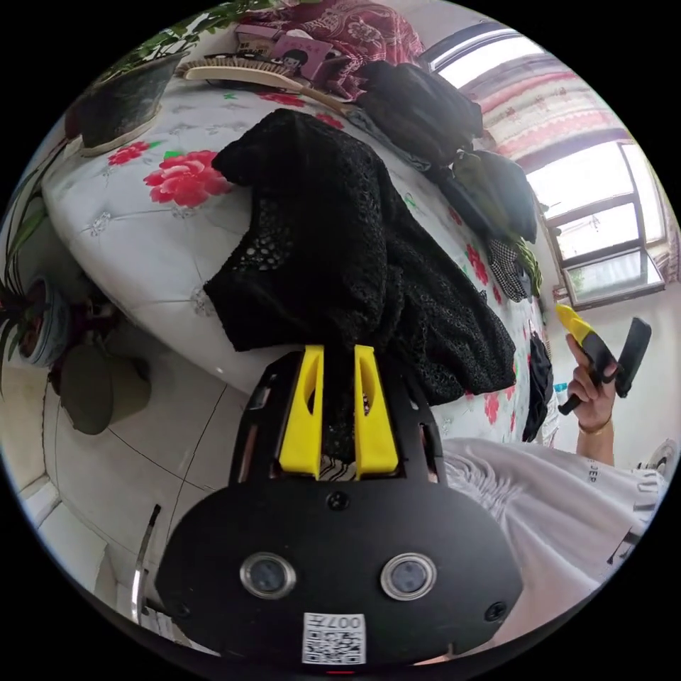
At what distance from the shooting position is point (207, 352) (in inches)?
6.52

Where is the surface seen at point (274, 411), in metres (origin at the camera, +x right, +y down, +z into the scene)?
(-0.028, 0.026, 0.077)

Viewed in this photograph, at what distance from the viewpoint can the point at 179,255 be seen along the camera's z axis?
0.148 m

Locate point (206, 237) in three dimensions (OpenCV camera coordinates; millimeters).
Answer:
(-144, -115, 164)

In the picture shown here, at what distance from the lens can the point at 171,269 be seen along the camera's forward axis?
14.4cm

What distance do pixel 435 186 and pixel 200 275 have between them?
0.727 meters

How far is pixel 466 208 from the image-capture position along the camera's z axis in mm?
512

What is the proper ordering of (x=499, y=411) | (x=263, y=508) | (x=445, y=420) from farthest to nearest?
1. (x=499, y=411)
2. (x=445, y=420)
3. (x=263, y=508)

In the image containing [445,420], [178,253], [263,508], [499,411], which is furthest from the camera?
[499,411]

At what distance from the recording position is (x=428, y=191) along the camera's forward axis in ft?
1.475

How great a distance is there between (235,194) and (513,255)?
0.825 metres

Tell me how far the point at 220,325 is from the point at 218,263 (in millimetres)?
65

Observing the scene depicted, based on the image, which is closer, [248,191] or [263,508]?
[263,508]

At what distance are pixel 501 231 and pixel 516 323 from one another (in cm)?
43.0

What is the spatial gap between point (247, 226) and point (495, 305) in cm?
72.6

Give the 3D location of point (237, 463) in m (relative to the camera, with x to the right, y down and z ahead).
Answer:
(-0.037, 0.041, 0.059)

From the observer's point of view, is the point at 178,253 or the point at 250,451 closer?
the point at 250,451

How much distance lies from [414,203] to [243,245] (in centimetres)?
41.6

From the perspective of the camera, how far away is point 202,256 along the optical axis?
0.526 ft

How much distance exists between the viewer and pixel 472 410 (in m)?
0.365

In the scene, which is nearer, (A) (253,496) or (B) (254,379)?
(A) (253,496)

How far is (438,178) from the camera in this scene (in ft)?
1.539

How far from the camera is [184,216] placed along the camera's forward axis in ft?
0.496
